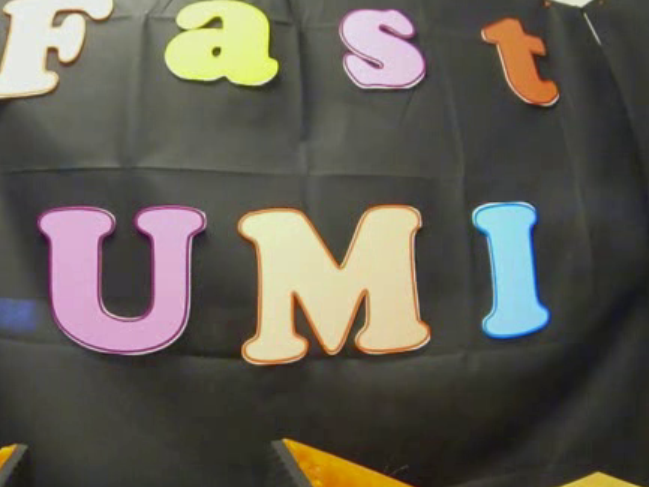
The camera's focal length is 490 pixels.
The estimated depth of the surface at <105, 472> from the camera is 26.4 inches.
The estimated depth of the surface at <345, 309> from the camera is 31.2 inches.
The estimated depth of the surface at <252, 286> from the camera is 30.7 inches.
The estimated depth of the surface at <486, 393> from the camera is 32.4 inches.
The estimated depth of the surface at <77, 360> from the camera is 27.7 inches.
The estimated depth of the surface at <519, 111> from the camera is 37.2 inches.
